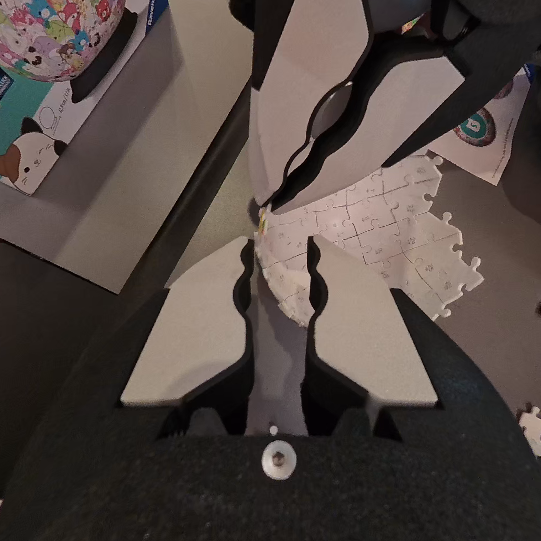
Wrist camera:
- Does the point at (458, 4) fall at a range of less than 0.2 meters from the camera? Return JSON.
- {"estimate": true}
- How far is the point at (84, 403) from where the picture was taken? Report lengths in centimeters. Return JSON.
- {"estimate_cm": 6.5}
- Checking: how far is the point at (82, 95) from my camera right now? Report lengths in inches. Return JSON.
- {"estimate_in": 8.0}
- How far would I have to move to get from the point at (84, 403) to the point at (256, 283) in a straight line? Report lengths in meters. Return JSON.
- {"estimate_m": 0.157}
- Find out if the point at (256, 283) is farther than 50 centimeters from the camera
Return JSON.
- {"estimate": false}
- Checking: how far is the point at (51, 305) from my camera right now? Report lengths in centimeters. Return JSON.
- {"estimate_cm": 20.3}
